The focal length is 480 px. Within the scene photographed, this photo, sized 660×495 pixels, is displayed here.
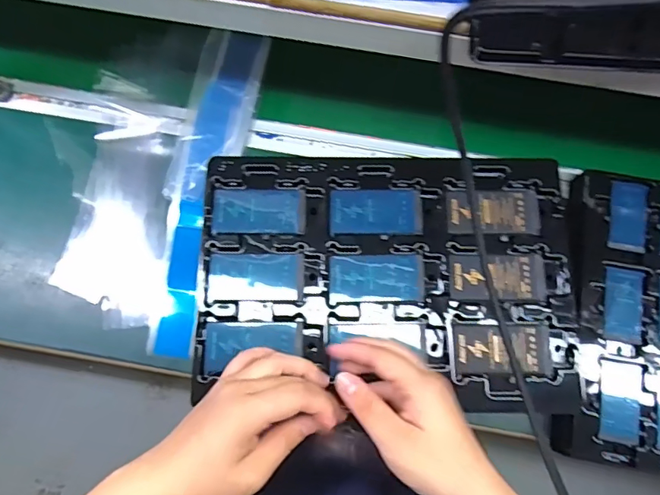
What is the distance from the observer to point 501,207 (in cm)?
43.4

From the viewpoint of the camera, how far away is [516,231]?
16.86 inches

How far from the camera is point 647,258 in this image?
1.789ft

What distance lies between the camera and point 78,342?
56.9 cm

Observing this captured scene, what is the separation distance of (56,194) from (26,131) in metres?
0.094

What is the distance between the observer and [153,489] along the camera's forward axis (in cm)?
28.6

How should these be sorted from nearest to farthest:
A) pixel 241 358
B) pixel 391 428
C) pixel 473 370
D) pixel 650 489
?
pixel 391 428
pixel 241 358
pixel 473 370
pixel 650 489

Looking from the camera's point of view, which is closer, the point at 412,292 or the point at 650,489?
the point at 412,292

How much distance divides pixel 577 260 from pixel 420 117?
0.876 feet

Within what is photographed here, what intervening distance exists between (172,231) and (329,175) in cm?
24.3

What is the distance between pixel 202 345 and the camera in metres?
0.409

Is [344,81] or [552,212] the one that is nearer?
[552,212]

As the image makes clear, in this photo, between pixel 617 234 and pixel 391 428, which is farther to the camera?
pixel 617 234

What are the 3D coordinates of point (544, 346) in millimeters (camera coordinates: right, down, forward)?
(183, 85, 407)

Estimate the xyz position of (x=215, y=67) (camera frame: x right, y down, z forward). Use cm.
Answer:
(-14.9, -23.3, 61.9)

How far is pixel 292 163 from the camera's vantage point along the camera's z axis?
436 millimetres

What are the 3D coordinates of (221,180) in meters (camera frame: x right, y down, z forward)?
(-0.099, -0.062, 0.436)

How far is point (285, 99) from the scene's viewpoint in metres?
0.643

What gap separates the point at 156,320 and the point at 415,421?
1.214 feet

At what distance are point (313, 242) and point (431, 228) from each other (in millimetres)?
108

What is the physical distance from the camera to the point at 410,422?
12.17 inches

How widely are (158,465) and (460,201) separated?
0.321 metres

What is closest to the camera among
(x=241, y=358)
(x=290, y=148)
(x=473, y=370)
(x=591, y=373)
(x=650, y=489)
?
(x=241, y=358)
